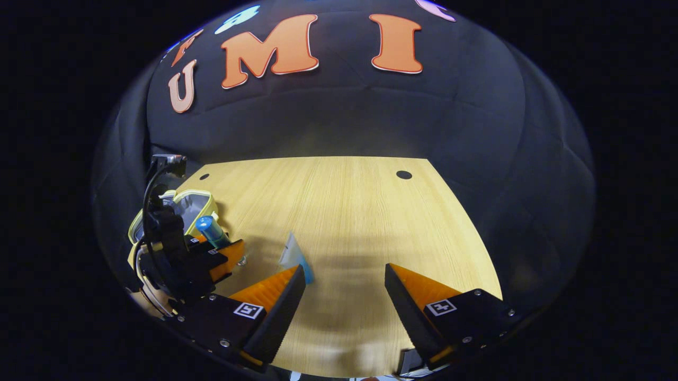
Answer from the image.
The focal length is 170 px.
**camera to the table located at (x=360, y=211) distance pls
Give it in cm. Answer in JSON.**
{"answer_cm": 39.7}

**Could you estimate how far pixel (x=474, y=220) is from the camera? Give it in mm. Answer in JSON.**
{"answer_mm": 551}

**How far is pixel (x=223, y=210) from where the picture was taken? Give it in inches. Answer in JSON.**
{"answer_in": 16.8}

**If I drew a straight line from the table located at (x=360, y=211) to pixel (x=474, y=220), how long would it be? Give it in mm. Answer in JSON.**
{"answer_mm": 561}

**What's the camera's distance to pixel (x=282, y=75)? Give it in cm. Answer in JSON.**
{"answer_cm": 39.6}

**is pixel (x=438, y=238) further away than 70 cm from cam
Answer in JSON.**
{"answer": false}

